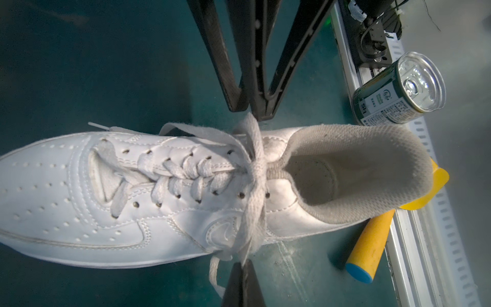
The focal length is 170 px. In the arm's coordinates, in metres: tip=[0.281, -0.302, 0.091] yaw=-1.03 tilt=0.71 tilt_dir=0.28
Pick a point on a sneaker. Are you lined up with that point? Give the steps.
Sneaker: pixel (106, 191)
Where the gripper would land if lowered vertically: (223, 241)
Gap right in the image ≈ -0.075 m
Gap up in the image ≈ 0.039 m
Image right, in the arm's axes = (cos(yaw), sin(yaw)) = (cos(-1.03), sin(-1.03)) = (0.515, -0.857)
Image up, in the arm's axes = (-sin(yaw), cos(yaw)) = (0.857, 0.515)
Move = gap right · image right + gap up · image up = -0.075 · (0.515, -0.857) + 0.039 · (0.857, 0.515) = (-0.005, 0.084) m
Goal = tip + move = (0.281, -0.302) + (-0.005, 0.084) = (0.276, -0.218) m
Length of the move = √((-0.005)² + 0.084²) = 0.084 m
Lined up (within 0.02 m)? 0.084 ≥ 0.02, so no
